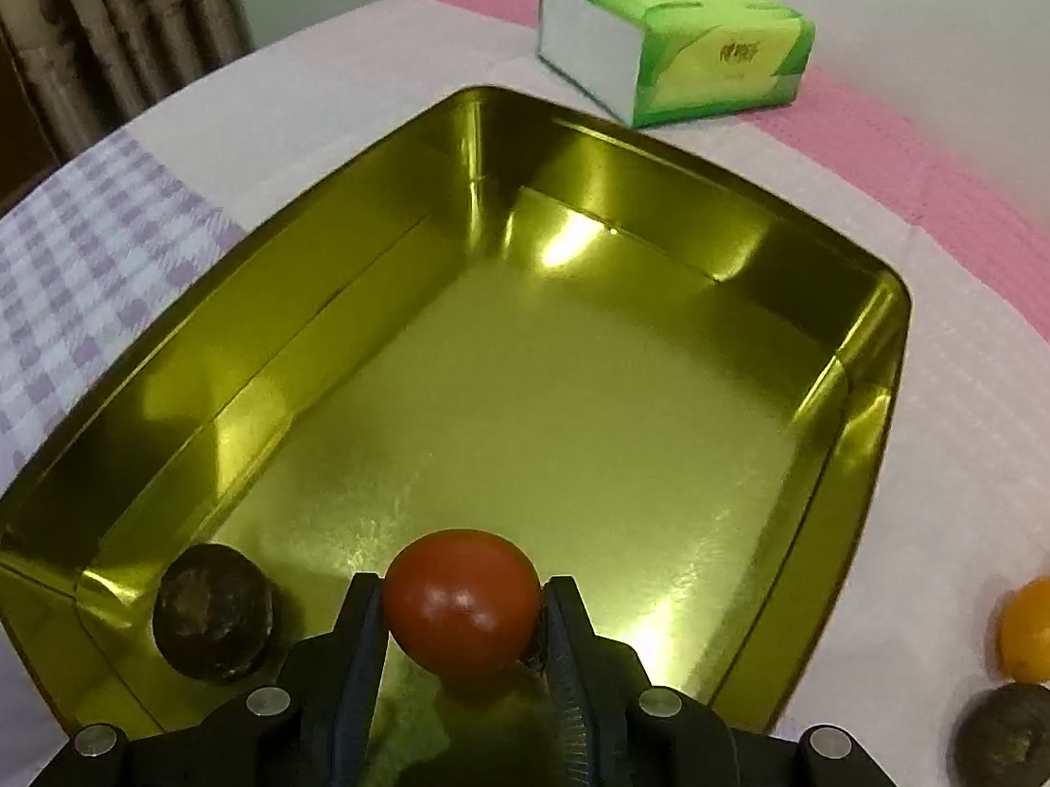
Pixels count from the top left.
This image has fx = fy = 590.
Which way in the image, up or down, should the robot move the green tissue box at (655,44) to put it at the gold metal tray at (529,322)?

Down

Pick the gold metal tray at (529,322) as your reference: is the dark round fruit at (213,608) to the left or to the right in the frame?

Left

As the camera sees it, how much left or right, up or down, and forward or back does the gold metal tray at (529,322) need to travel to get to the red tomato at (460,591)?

Left: 23 mm, down: 67 mm and back: 88 mm

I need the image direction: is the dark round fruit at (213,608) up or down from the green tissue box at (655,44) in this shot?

Down

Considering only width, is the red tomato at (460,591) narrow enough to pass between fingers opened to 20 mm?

No

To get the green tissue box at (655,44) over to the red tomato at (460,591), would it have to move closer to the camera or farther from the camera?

Closer

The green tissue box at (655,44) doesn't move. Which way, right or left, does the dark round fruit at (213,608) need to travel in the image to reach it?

Right

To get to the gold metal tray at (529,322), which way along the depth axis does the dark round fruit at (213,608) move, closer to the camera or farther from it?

Farther

